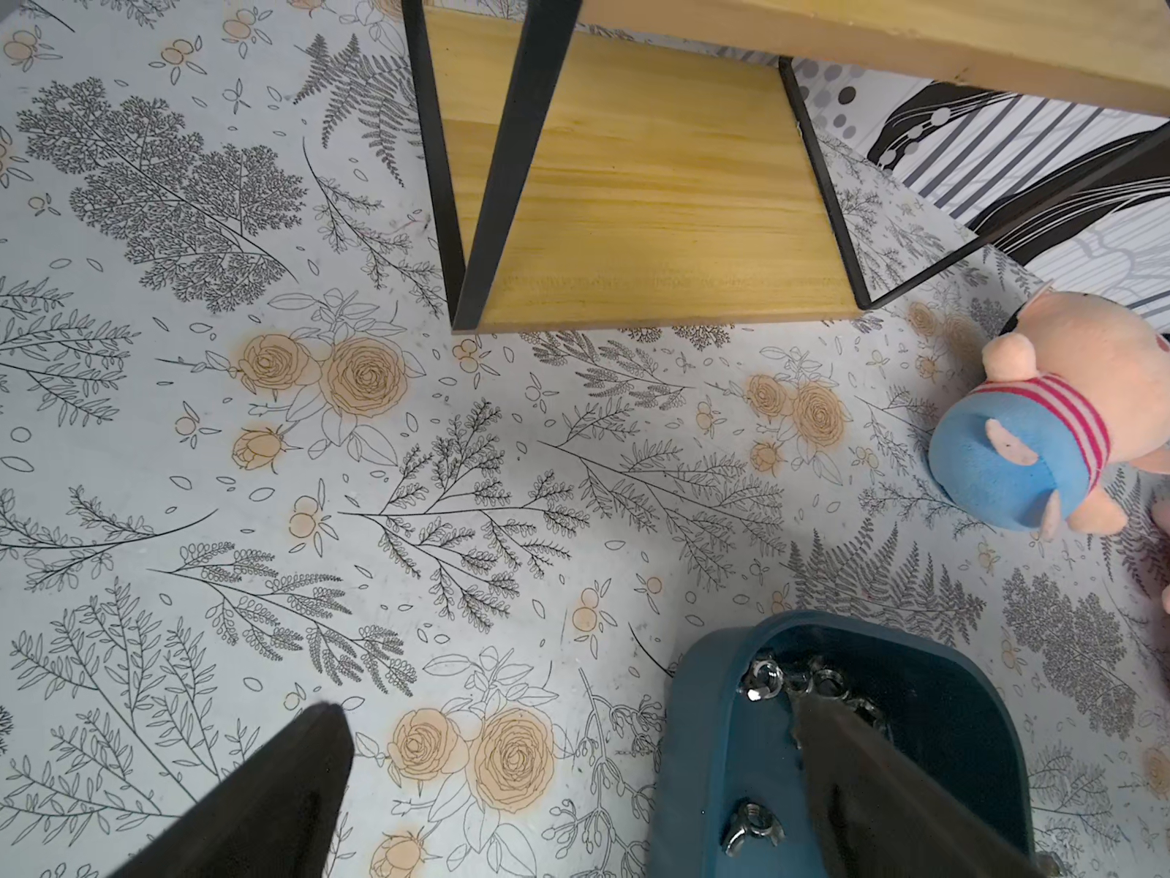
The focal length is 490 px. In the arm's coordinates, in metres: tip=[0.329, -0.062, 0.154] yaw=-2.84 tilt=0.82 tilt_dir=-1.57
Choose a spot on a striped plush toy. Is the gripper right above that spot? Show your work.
Striped plush toy: at (1083, 400)
Spot straight below the gripper: (464, 652)
Error right in the image: about 0.367 m
Error up in the image: about 0.135 m
Image right, in the arm's axes = (cos(yaw), sin(yaw)) = (cos(-2.84), sin(-2.84)) = (-0.955, -0.297)
Image up, in the arm's axes = (-sin(yaw), cos(yaw)) = (0.297, -0.955)
Move = error right * image right + error up * image up = 0.367 * (-0.955, -0.297) + 0.135 * (0.297, -0.955) = (-0.310, -0.238) m
Target = tip + move = (0.329, -0.062) + (-0.310, -0.238) = (0.019, -0.300) m
Distance to move = sqrt((-0.310)^2 + (-0.238)^2) = 0.391 m
Lined up (within 0.02 m)? 0.391 >= 0.02, so no
